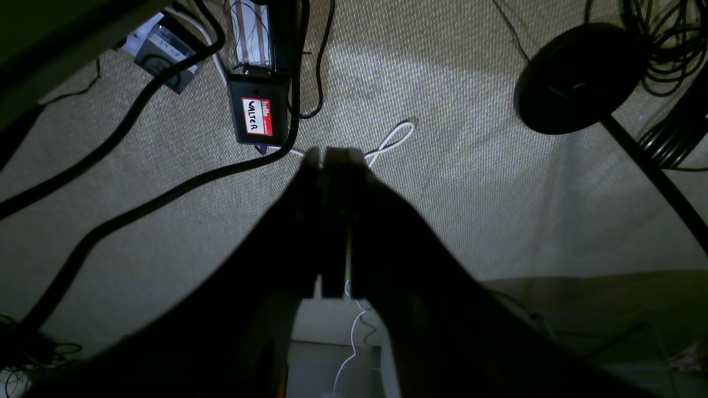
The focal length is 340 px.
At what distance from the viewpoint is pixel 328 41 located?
0.62 m

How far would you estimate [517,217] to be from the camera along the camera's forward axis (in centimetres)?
96.0

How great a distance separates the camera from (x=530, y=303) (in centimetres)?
129.2

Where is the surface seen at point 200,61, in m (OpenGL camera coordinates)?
(-0.285, 0.254, -0.627)

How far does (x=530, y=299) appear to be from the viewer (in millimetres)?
1277

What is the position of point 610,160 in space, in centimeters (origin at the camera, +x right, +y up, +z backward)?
(60.5, 9.0, -83.5)

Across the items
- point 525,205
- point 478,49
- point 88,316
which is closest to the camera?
point 478,49

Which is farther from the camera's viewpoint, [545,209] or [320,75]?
[545,209]

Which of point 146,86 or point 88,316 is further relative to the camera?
point 88,316

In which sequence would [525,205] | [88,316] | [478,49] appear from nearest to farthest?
[478,49] < [525,205] < [88,316]

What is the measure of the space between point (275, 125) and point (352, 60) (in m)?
0.19

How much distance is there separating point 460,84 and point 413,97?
9.2 cm

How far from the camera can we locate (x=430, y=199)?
2.960ft

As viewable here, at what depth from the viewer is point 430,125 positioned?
74.6 centimetres

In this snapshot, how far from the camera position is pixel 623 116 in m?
0.74

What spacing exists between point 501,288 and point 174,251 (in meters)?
1.10

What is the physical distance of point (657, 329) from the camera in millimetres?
1509

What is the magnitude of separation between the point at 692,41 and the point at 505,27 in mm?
344

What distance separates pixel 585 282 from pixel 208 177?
4.148ft

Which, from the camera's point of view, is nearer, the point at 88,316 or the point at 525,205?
the point at 525,205

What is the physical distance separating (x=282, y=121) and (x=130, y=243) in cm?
72.1

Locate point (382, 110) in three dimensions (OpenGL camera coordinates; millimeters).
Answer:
(57, 183, -718)

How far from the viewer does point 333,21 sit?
595mm
